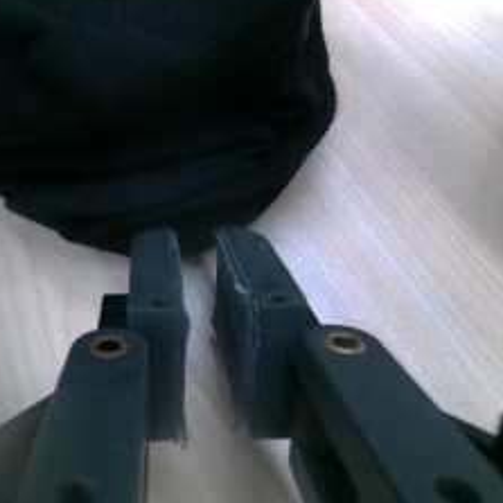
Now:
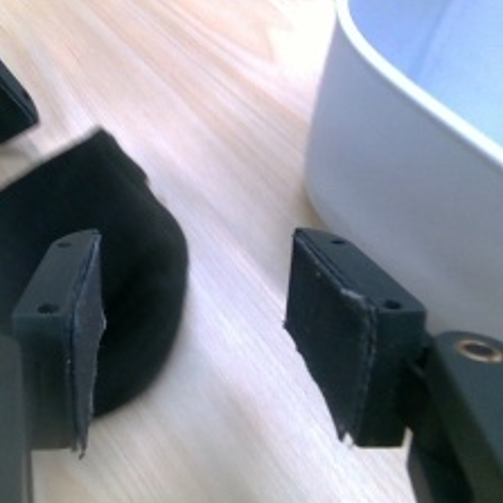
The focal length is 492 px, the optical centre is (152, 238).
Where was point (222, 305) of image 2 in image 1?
[397, 255]
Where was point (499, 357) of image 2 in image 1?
on the gripper
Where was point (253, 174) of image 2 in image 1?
[441, 85]
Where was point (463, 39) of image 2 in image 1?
out of view
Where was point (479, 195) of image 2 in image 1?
out of view
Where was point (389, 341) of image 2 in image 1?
on the gripper
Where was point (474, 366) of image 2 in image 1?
on the gripper
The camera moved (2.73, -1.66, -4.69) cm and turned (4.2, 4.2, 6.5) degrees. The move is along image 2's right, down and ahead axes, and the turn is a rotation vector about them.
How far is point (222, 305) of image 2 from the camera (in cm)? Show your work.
Match in image 1: (397, 255)
Lens distortion: small
Corrected for the turn = (397, 255) rotated by (-4.2, -4.2, -6.5) degrees = (357, 265)
Shift in x = 357 - 222 = 135 px
Pixels from centre = 357 - 152 = 205 px
Depth = (focal length * move right - pixels from centre * move ahead) / shift = (492 * 2.73 - 205 * (-4.69)) / 135 = (1343.16 - (-961.45)) / 135 = 2304.61 / 135 = 17.1 cm
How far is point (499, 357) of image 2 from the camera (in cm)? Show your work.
Match in image 1: it moves with the camera, so can't triangulate
Depth by eye: about 6.3 cm
